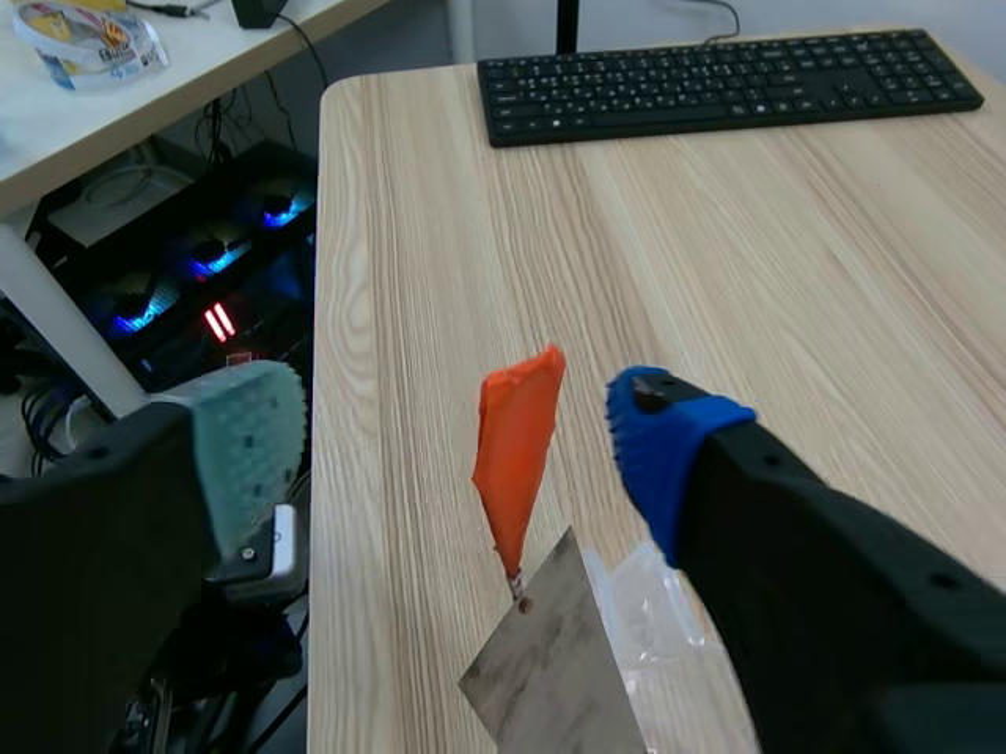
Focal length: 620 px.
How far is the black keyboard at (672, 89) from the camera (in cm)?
53.3
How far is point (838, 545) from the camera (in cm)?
7.3
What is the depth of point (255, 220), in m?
0.823
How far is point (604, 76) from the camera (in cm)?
52.3
